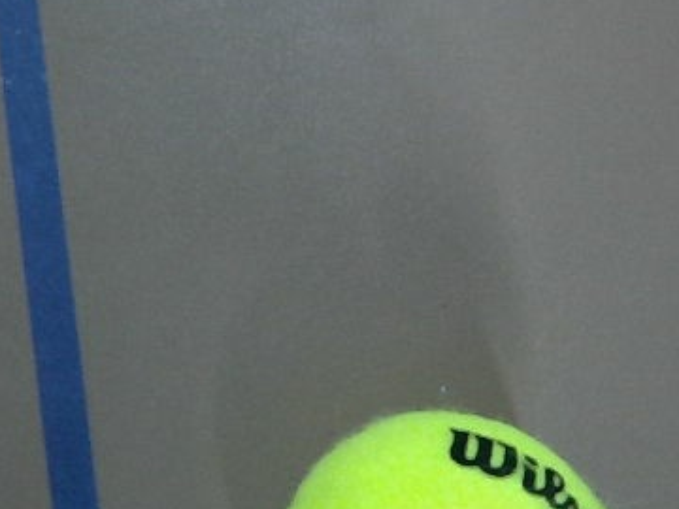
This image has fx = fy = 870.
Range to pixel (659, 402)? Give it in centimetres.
22.5 cm
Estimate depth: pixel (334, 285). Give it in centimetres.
21.6 cm
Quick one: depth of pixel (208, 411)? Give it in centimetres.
21.2 cm
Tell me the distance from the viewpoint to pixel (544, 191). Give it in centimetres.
22.3 cm
